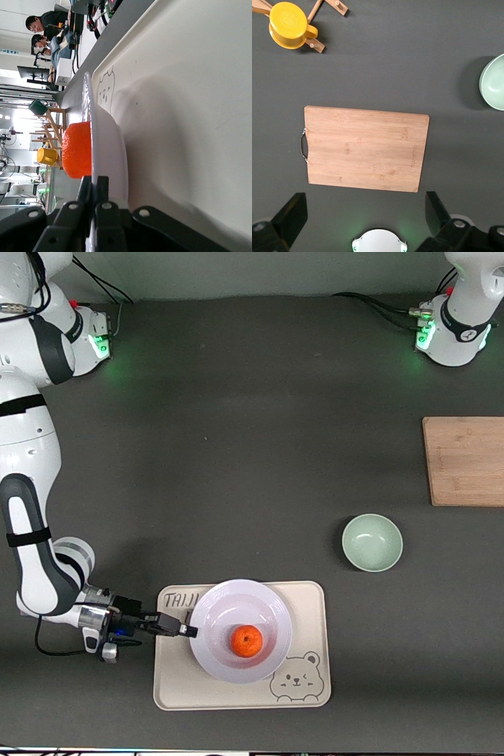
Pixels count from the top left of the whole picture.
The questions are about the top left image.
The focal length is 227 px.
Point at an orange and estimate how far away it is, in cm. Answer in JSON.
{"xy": [77, 150], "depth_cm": 21.9}
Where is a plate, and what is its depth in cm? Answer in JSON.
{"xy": [112, 147], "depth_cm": 18.0}
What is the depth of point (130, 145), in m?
0.245
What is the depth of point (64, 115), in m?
1.093
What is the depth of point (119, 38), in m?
0.333
